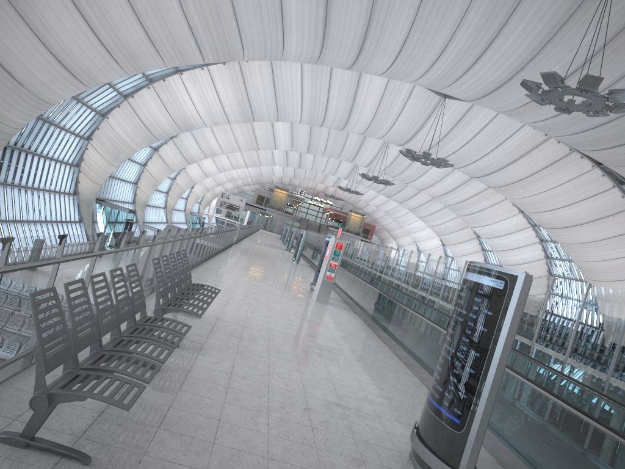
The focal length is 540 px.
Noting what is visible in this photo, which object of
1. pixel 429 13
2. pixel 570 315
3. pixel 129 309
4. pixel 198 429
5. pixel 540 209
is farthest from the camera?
pixel 540 209

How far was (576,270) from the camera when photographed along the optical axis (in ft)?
187

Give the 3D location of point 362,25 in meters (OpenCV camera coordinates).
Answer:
(2.34, -9.67, 25.12)

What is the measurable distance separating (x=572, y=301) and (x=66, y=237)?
6949mm

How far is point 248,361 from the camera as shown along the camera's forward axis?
6493 mm

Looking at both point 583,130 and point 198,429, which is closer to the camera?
point 198,429

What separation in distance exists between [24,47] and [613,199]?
4073 centimetres

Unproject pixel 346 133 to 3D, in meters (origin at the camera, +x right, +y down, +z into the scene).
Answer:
(3.69, -11.02, 59.02)

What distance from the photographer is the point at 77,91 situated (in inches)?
1119

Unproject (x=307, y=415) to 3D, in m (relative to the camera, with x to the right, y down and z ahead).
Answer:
(-0.05, 1.75, 5.22)

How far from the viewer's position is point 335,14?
2460 centimetres

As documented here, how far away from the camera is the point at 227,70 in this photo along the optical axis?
129 ft

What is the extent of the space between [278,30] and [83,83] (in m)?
10.4

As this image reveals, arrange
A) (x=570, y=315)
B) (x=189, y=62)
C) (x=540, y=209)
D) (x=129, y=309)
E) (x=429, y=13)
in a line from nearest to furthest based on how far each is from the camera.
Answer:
(x=129, y=309) → (x=570, y=315) → (x=429, y=13) → (x=189, y=62) → (x=540, y=209)

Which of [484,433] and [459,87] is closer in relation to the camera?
[484,433]

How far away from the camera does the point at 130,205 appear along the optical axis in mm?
61427

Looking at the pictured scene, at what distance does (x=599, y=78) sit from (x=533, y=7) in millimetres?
6407

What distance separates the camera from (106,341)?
5.57 metres

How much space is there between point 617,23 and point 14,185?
1303 inches

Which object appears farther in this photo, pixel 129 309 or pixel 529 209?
pixel 529 209

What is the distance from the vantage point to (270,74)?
39920mm

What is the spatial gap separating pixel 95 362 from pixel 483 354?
2902mm

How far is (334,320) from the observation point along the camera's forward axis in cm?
1235
